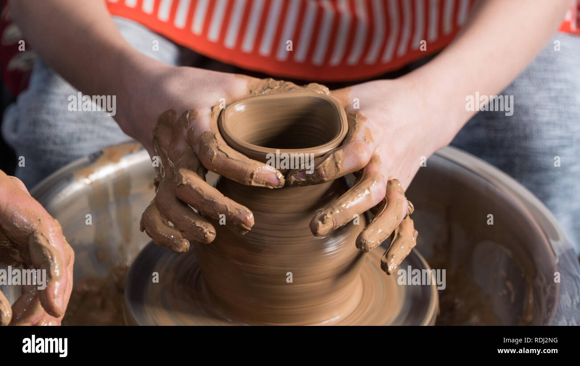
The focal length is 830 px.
> is the rim of clay pot at (264, 151) closer than 100 cm to the camera
Answer yes or no.
Yes.
> When you look at this photo, can you tell me which of the two, the spot at (66, 65) or the spot at (315, 127), is positioned farther away from the camera that took it?
The spot at (66, 65).
> Figure out the depth difference between the spot at (184, 6) and the closer spot at (429, 76)
Round it.
14 cm.
> Distance of the pottery wheel head from the lens? Round it.
62 cm.
> Give the depth of the wet clay pot at (284, 219) relative to the camera. Round it.
56 cm.
> what's the real distance the wet clay pot at (284, 219) to the pottery wheel head at (202, 308)
Round it.
11 cm.
